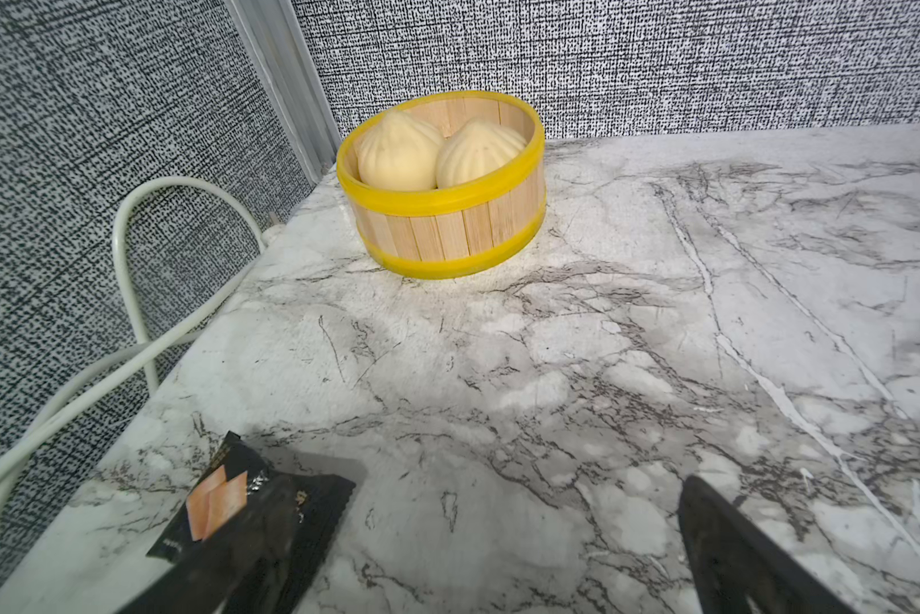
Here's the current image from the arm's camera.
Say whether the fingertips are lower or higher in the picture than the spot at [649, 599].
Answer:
higher
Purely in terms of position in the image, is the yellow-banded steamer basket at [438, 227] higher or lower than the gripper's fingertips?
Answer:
higher
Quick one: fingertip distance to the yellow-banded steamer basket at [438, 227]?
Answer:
17.6 cm
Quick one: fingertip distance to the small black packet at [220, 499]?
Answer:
14.3 cm
